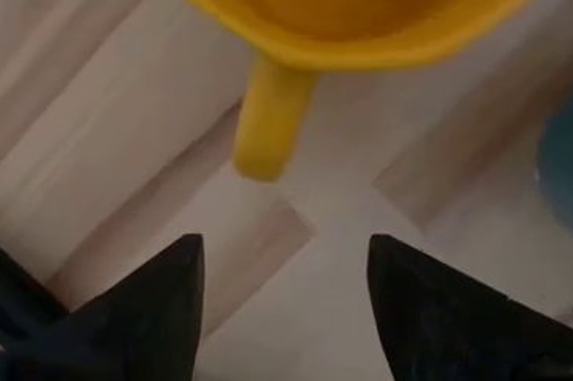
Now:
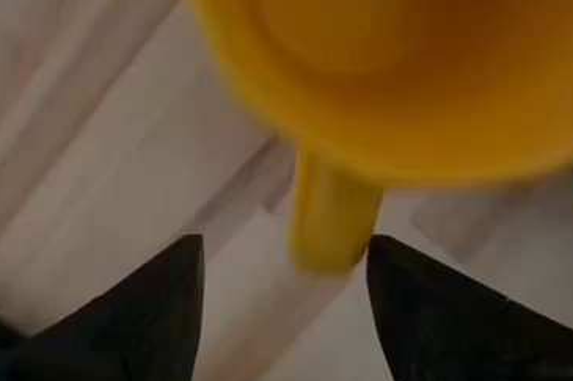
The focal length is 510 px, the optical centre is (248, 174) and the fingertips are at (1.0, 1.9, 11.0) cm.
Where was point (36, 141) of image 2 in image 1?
[40, 78]
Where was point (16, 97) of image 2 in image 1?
[26, 38]
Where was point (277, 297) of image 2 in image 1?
[247, 242]
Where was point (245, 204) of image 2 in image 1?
[219, 153]
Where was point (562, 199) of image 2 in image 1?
[521, 174]
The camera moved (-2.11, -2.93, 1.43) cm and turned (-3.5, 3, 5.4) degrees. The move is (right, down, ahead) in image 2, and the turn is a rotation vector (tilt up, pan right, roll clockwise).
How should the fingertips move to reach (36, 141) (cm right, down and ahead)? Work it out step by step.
Match in image 1: (40, 78)
Lens distortion: small
Corrected for the turn = (40, 78) rotated by (3.5, -3, -5.4) degrees = (-5, 65)
Parallax in y = 65 - 141 = -76 px
Pixels from centre = 65 - 174 = -109 px
Depth = (focal length * move down - pixels from centre * move ahead) / parallax = (510 * (-2.93) - (-109) * 1.43) / (-76) = (-1494.3 - (-155.87)) / (-76) = -1338.43 / (-76) = 17.6 cm
Right of the camera = (x - centre x) * depth / focal length = (36 - 248) * 17.6 / 510 = -7.3 cm
Down from the camera = (y - centre y) * depth / focal length = (141 - 174) * 17.6 / 510 = -1.1 cm
From the fingertips = (right, down, depth) - fingertips = (-7.3, -1.1, 17.6) - (1.0, 1.9, 11.0) = (-8.3, -3.0, 6.6) cm
Between the fingers? no
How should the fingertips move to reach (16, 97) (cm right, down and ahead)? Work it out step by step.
Match in image 1: (26, 38)
Lens distortion: small
Corrected for the turn = (26, 38) rotated by (3.5, -3, -5.4) degrees = (-25, 24)
Parallax in y = 24 - 97 = -73 px
Pixels from centre = 24 - 174 = -150 px
Depth = (focal length * move down - pixels from centre * move ahead) / parallax = (510 * (-2.93) - (-150) * 1.43) / (-73) = (-1494.3 - (-214.5)) / (-73) = -1279.8 / (-73) = 17.5 cm
Right of the camera = (x - centre x) * depth / focal length = (16 - 248) * 17.5 / 510 = -8.0 cm
Down from the camera = (y - centre y) * depth / focal length = (97 - 174) * 17.5 / 510 = -2.6 cm
From the fingertips = (right, down, depth) - fingertips = (-8.0, -2.6, 17.5) - (1.0, 1.9, 11.0) = (-9.0, -4.5, 6.5) cm
Between the fingers? no
